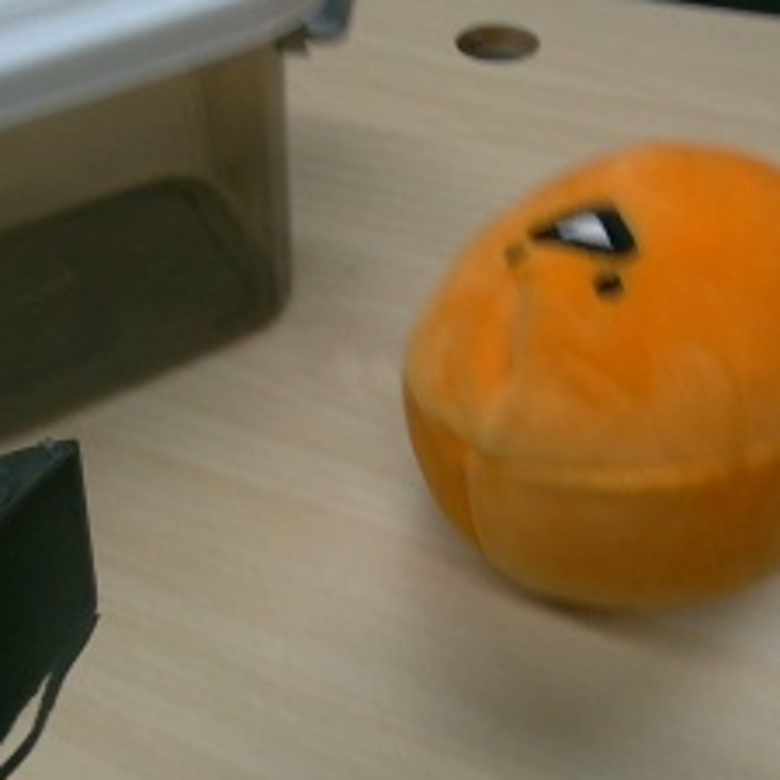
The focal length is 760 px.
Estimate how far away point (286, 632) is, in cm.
22.4
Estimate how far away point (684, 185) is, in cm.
16.8
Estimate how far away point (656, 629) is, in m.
0.222
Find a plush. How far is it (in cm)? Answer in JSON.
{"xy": [674, 376], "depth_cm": 15.2}
